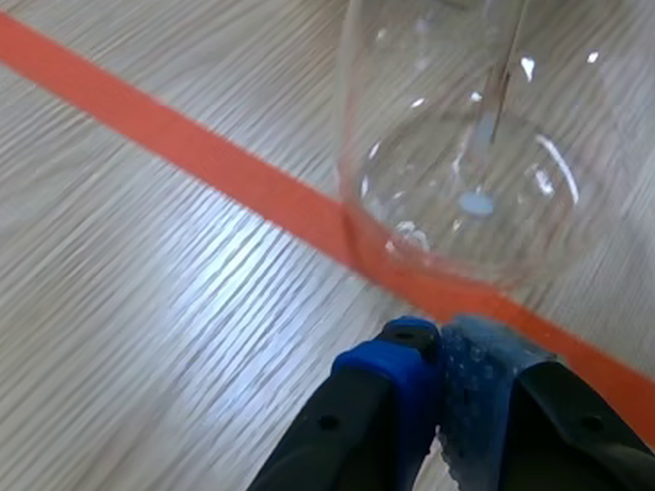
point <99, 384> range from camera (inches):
8.1
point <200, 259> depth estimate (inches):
9.0
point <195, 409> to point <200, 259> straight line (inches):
2.0
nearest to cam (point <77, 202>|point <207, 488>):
point <207, 488>
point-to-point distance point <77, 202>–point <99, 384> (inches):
2.7
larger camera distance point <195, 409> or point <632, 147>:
point <632, 147>
